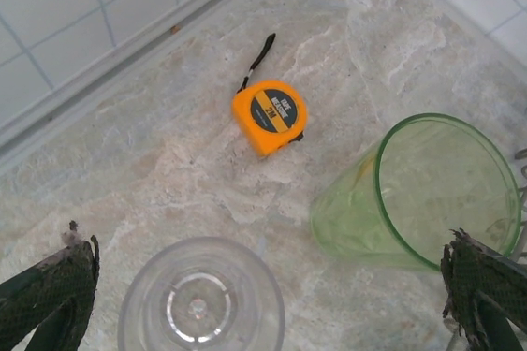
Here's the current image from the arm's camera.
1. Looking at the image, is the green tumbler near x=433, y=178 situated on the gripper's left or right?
right
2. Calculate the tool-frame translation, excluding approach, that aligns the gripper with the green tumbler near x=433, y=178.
9.7cm to the right, 5.1cm down
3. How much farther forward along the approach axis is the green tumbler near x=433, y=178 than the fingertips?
11.2cm
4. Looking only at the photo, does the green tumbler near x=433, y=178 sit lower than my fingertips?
no
